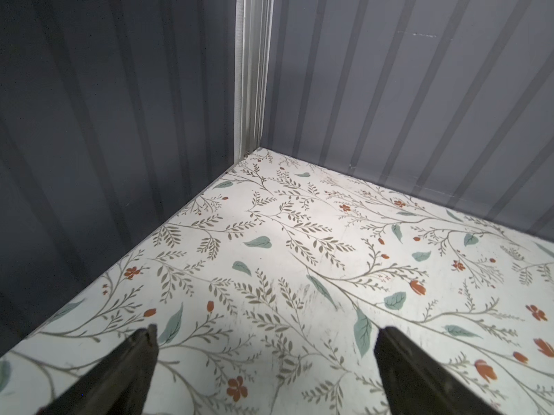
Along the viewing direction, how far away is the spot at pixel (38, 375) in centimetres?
~15 cm

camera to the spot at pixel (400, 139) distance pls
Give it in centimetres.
~39 cm

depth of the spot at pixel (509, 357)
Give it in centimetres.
~21 cm

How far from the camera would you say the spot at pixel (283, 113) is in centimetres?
~45 cm

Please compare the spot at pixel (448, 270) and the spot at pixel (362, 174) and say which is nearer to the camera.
the spot at pixel (448, 270)

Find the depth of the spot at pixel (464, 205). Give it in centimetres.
~41 cm

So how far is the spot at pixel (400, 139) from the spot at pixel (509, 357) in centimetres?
~29 cm

